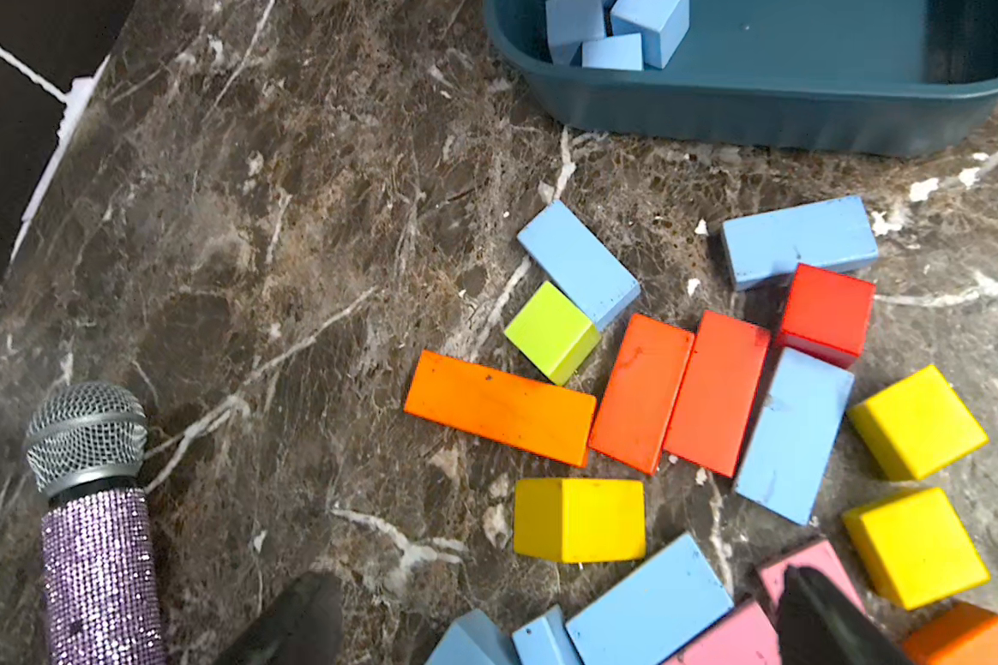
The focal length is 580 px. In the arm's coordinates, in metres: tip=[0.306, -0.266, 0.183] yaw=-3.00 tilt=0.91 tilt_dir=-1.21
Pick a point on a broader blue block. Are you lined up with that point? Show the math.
Broader blue block: pixel (651, 614)
Going straight down, the gripper lands at: (651, 557)
Offset right in the picture ≈ -0.001 m
Offset up in the picture ≈ -0.019 m
Picture right, in the arm's axes = (cos(yaw), sin(yaw)) = (cos(-3.00), sin(-3.00)) = (-0.990, -0.141)
Picture up, in the arm's axes = (-sin(yaw), cos(yaw)) = (0.141, -0.990)
Move = offset right × picture right + offset up × picture up = -0.001 × (-0.990, -0.141) + (-0.019) × (0.141, -0.990) = (-0.002, 0.019) m
Goal = tip + move = (0.306, -0.266) + (-0.002, 0.019) = (0.304, -0.247) m
Distance to move = √((-0.002)² + 0.019²) = 0.019 m
Lined up (within 0.02 m)? 0.019 < 0.02, so yes
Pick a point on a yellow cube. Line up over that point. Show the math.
Yellow cube: pixel (914, 543)
Going straight down, the gripper lands at: (651, 557)
Offset right in the picture ≈ 0.091 m
Offset up in the picture ≈ 0.004 m
Picture right, in the arm's axes = (cos(yaw), sin(yaw)) = (cos(-3.00), sin(-3.00)) = (-0.990, -0.141)
Picture up, in the arm's axes = (-sin(yaw), cos(yaw)) = (0.141, -0.990)
Move = offset right × picture right + offset up × picture up = 0.091 × (-0.990, -0.141) + 0.004 × (0.141, -0.990) = (-0.090, -0.017) m
Goal = tip + move = (0.306, -0.266) + (-0.090, -0.017) = (0.216, -0.283) m
Distance to move = √((-0.090)² + (-0.017)²) = 0.092 m
Lined up before the move (within 0.02 m)? 0.092 ≥ 0.02, so no
